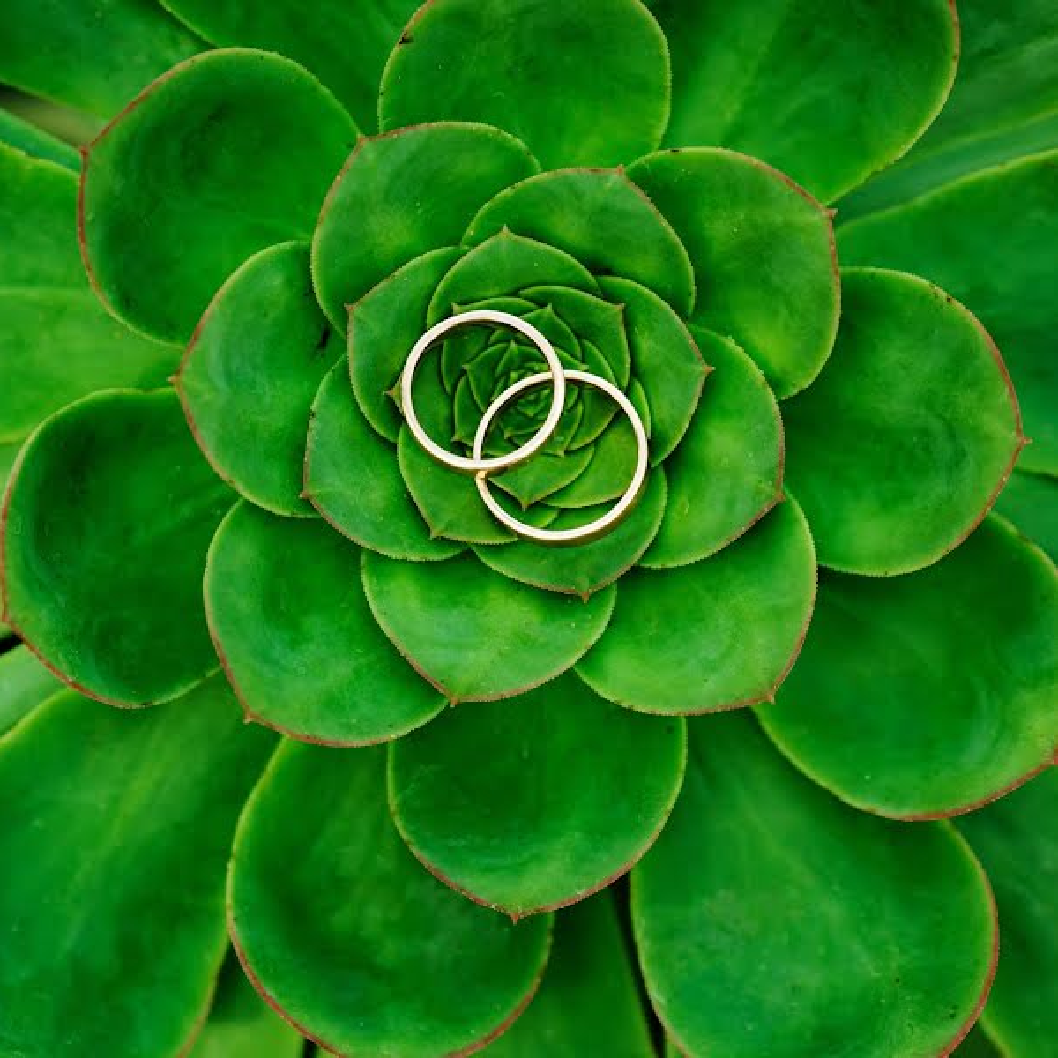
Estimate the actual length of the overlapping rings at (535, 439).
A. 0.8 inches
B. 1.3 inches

B

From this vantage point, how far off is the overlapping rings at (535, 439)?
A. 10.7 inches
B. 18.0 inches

A

